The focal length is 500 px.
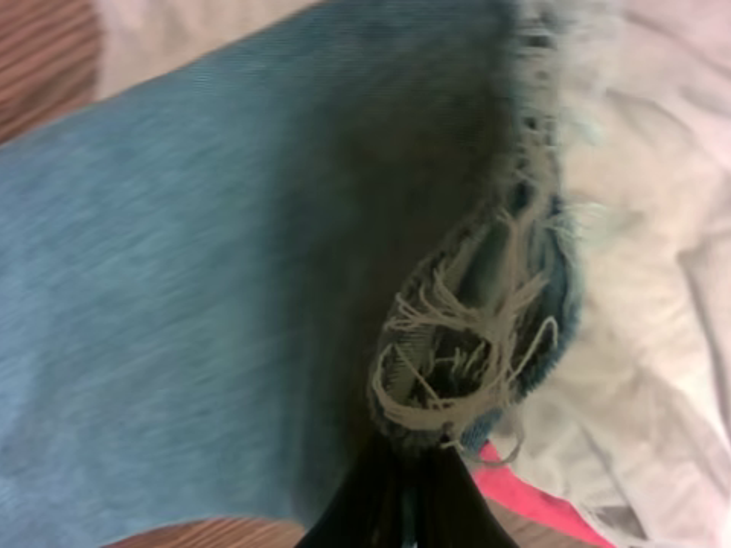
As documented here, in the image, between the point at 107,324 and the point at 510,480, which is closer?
the point at 107,324

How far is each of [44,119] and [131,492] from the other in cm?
17.1

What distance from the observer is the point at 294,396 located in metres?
0.227

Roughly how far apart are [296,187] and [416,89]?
62 millimetres

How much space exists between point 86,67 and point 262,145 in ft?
0.231

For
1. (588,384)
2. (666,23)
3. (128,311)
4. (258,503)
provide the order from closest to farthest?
1. (666,23)
2. (588,384)
3. (128,311)
4. (258,503)

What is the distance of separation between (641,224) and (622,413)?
8.2 cm

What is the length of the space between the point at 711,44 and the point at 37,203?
263 millimetres

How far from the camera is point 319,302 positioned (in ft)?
0.710

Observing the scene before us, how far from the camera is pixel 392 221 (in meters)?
0.204

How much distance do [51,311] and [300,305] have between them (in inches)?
4.25

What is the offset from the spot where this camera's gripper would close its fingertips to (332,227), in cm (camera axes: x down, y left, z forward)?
(-5.4, 2.1, 11.3)

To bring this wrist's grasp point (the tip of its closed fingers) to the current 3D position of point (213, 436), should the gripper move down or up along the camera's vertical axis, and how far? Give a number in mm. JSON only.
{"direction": "down", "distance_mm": 40}

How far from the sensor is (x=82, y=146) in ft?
0.666

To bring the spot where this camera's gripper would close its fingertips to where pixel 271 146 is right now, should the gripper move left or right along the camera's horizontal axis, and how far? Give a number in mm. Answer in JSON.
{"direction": "left", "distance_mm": 44}

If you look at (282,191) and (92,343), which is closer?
(282,191)

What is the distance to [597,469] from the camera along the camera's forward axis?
22.4cm

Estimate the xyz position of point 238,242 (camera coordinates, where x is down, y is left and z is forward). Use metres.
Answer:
(-0.013, 0.053, 0.212)

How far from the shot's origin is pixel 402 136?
193 millimetres

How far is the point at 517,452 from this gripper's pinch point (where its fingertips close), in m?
0.154

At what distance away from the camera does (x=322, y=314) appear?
217 mm

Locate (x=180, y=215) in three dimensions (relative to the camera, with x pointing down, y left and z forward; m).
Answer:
(-0.024, 0.075, 0.209)

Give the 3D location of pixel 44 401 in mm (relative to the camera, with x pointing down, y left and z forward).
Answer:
(57, 143, 233)

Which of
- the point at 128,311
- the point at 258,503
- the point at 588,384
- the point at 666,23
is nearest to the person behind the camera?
the point at 666,23

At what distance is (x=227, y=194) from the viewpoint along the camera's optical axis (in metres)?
0.206

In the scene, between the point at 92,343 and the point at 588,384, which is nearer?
the point at 588,384

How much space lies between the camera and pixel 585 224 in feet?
0.677
